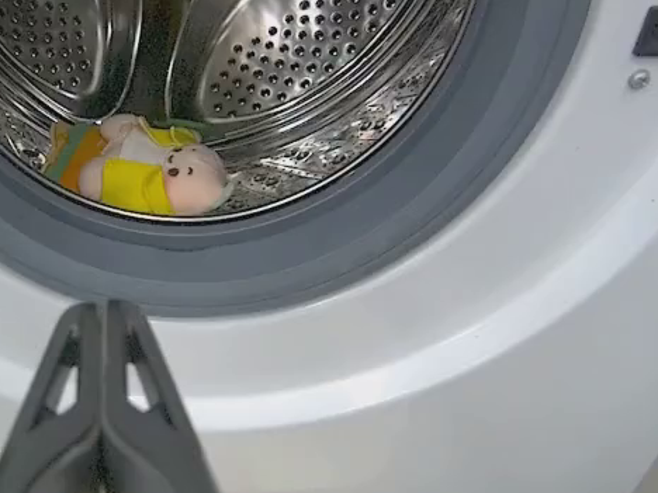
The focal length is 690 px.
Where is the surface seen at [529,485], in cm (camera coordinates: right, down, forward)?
(13.7, 16.8, 52.3)

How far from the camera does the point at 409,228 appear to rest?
0.410 m

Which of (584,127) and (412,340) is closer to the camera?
(584,127)

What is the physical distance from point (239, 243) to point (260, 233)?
0.050 feet

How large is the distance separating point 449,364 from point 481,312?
0.036 metres

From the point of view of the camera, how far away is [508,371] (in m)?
0.455

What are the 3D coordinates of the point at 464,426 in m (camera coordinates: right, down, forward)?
(0.085, 0.117, 0.478)

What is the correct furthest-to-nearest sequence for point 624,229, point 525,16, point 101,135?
1. point 101,135
2. point 624,229
3. point 525,16

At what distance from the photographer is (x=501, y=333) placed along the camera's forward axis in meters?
0.445

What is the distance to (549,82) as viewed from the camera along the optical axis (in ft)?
1.243

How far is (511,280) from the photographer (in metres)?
0.440

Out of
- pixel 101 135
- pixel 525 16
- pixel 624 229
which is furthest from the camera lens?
pixel 101 135

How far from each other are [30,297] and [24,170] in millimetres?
96

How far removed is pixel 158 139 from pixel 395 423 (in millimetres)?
286

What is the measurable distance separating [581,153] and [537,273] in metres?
0.070

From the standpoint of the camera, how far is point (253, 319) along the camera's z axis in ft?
1.423

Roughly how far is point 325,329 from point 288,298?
0.034 m

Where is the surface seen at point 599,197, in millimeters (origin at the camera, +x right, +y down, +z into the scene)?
(136, -23, 418)

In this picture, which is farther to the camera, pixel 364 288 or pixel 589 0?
pixel 364 288

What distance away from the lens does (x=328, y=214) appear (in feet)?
1.458

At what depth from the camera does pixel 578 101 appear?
389 millimetres

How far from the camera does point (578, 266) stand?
43.0 centimetres

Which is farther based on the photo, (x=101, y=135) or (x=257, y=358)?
(x=101, y=135)
